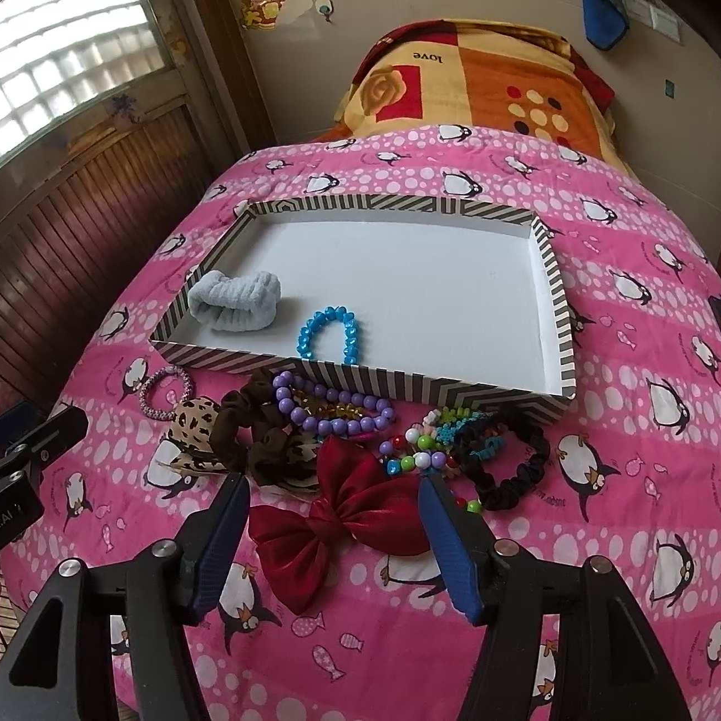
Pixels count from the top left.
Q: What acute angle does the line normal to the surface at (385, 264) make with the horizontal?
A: 90 degrees.
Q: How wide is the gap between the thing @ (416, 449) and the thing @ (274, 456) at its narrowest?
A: 4.1 cm.
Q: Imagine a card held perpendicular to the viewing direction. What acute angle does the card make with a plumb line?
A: 53 degrees.
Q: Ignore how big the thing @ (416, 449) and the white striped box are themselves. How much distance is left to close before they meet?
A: 1.7 cm.
